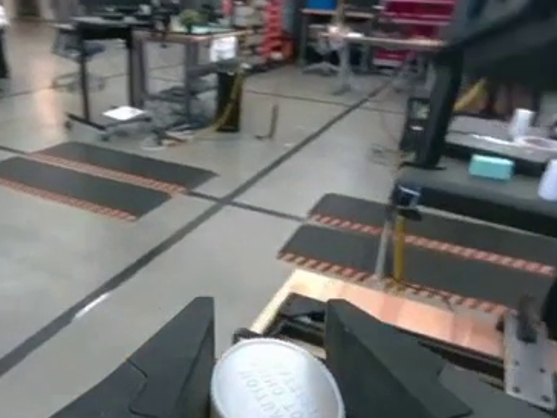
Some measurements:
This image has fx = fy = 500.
> How far apart, point to point, are the spot at [550, 375] and the small white-capped medicine bottle at [277, 411], in centimeters? Tell me briefly.
Approximately 66 cm.
> closer to camera: the spot at [305, 192] or the small white-capped medicine bottle at [277, 411]? Tell me briefly.
Looks like the small white-capped medicine bottle at [277, 411].
> Which of these is closer to the viewer: the spot at [0, 253] or the spot at [550, 375]? Answer in a sentence.
The spot at [550, 375] is nearer the lens.
